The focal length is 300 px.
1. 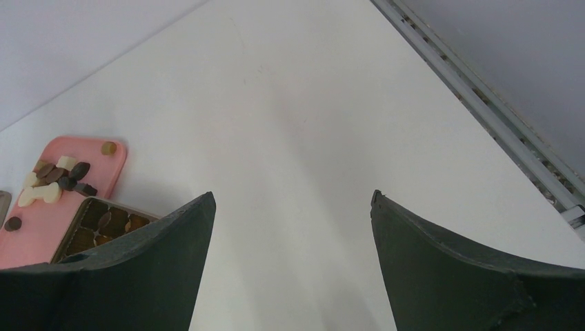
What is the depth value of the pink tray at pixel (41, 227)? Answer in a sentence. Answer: The depth of the pink tray at pixel (41, 227) is 524 millimetres.
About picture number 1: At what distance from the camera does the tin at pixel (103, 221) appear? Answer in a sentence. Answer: The camera is separated from the tin at pixel (103, 221) by 430 millimetres.
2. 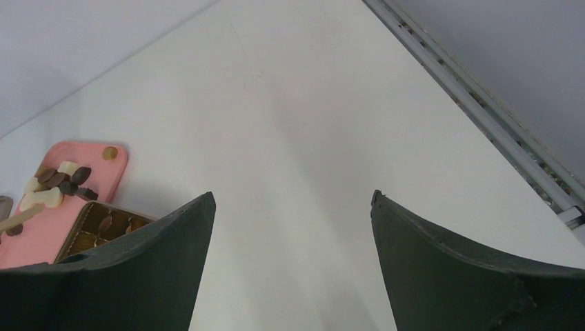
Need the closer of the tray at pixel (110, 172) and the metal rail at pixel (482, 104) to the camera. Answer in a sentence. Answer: For the tray at pixel (110, 172) versus the metal rail at pixel (482, 104), closer to the camera is the metal rail.
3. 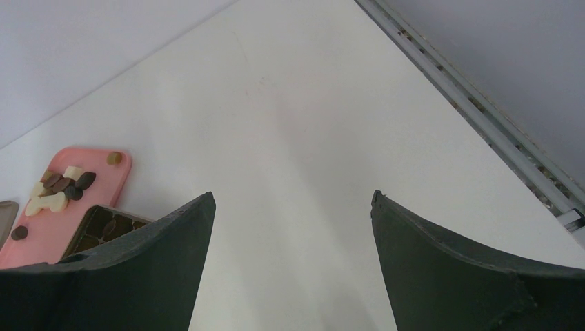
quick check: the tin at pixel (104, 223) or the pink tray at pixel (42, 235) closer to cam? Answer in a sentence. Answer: Of the pink tray at pixel (42, 235) and the tin at pixel (104, 223), the one nearer the lens is the tin.
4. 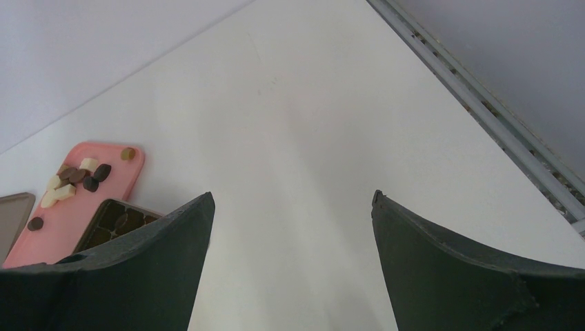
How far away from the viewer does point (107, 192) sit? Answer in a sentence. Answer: Point (107, 192) is at a depth of 545 millimetres.
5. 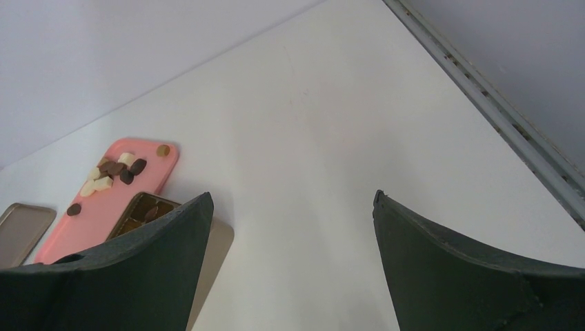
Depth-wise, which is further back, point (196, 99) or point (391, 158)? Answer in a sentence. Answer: As for point (196, 99) and point (391, 158), the farther away is point (196, 99).
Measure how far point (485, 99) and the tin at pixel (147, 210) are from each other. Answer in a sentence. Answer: As the crow flies, point (485, 99) to the tin at pixel (147, 210) is 549 millimetres.
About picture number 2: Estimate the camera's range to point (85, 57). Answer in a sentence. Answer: Point (85, 57) has a depth from the camera of 619 millimetres.
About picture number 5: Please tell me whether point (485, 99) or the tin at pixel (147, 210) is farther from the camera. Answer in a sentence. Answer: Between point (485, 99) and the tin at pixel (147, 210), the one lying at greater depth is the tin at pixel (147, 210).
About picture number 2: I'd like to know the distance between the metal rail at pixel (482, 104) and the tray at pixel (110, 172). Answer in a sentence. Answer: The distance from the metal rail at pixel (482, 104) to the tray at pixel (110, 172) is 608 millimetres.
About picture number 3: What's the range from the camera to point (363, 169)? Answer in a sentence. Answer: The photo places point (363, 169) at a depth of 393 millimetres.
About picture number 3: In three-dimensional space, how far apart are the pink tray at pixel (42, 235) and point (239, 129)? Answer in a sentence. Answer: Measured in 3D, the distance from the pink tray at pixel (42, 235) to point (239, 129) is 418 millimetres.
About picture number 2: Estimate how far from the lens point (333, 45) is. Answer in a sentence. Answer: The estimated depth of point (333, 45) from the camera is 482 millimetres.
